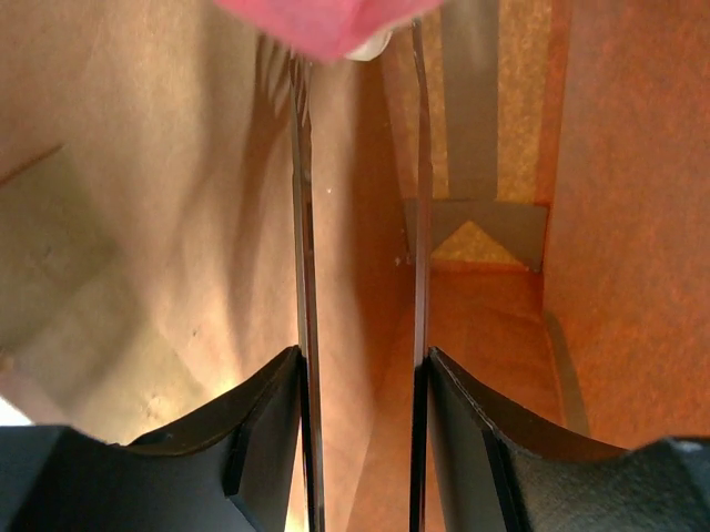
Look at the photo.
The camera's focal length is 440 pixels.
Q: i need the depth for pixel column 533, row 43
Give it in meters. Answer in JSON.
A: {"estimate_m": 0.248}
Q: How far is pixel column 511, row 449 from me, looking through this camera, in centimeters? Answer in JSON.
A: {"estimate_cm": 6.2}
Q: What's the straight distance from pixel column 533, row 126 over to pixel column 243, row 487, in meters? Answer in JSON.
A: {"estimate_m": 0.273}
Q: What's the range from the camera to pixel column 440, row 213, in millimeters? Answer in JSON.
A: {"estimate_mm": 333}
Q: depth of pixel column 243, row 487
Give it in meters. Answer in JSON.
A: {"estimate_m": 0.070}
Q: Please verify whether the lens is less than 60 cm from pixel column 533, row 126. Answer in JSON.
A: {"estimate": true}
